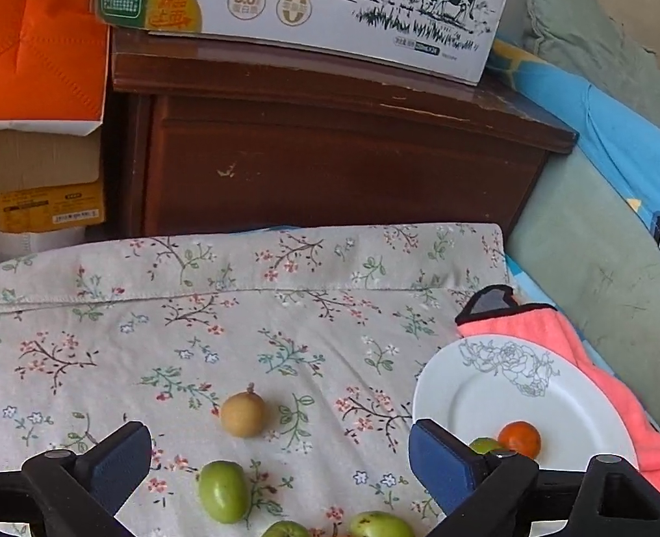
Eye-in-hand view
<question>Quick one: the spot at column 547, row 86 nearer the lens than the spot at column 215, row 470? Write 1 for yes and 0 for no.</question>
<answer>0</answer>
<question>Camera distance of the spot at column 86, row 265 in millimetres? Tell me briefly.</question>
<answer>About 332 millimeters from the camera.</answer>
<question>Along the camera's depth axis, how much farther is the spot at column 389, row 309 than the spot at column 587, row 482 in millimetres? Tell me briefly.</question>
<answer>The gap is 340 millimeters.</answer>
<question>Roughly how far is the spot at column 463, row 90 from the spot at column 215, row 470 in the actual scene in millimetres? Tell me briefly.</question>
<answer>402 millimeters</answer>
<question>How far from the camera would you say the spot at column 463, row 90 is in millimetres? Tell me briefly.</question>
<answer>Its depth is about 445 millimeters.</answer>
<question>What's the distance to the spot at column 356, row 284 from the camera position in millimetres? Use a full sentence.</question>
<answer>The camera is 436 millimeters from the spot at column 356, row 284.</answer>
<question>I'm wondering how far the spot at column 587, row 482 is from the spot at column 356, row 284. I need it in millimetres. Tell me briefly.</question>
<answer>That's roughly 359 millimeters.</answer>
